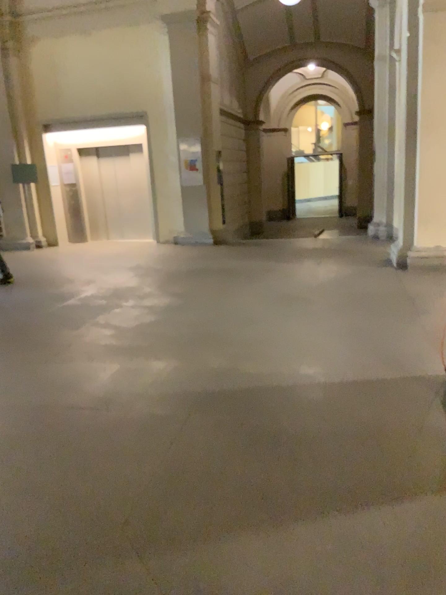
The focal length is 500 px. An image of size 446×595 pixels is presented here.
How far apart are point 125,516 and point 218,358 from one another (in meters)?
1.87

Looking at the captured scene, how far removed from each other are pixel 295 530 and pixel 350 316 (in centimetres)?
296

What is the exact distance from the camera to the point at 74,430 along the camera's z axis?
2939 mm

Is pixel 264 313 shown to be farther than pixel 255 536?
Yes

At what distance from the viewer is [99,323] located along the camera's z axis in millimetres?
4977

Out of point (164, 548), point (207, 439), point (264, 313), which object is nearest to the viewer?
point (164, 548)

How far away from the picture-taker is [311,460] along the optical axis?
248cm

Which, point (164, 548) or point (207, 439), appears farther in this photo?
point (207, 439)

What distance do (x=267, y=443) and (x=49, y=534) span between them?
1147 mm

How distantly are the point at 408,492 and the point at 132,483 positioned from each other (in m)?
1.27

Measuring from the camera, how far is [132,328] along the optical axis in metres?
4.79

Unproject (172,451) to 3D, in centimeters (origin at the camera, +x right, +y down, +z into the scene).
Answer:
(-27, 85, 266)

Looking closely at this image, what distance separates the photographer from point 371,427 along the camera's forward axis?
2.76 meters

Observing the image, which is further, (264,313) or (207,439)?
(264,313)

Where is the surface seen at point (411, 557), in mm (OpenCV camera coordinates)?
(704, 992, 1848)

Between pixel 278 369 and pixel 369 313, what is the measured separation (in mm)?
1529

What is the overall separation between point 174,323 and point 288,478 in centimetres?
268

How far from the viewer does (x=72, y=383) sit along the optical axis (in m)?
3.61

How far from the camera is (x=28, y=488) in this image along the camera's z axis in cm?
240

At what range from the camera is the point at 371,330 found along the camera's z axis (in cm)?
434

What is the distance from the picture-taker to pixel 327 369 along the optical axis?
142 inches

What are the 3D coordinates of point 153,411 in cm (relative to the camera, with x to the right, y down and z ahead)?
(-43, 76, 312)

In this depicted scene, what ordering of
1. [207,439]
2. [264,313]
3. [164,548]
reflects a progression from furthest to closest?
[264,313]
[207,439]
[164,548]
